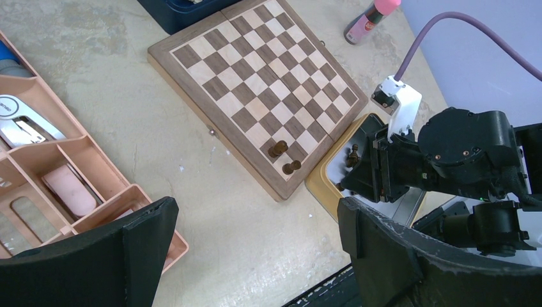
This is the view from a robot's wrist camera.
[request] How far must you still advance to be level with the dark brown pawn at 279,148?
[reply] about 7.5 inches
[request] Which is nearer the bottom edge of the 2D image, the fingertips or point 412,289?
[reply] point 412,289
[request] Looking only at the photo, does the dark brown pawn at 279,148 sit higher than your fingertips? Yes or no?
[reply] yes
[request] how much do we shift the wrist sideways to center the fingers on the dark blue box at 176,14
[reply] 5.1 inches left
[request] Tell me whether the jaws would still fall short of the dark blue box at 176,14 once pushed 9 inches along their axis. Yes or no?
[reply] yes
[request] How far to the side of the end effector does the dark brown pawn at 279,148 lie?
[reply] 0.6 inches right
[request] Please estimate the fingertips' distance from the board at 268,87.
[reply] about 12.7 inches
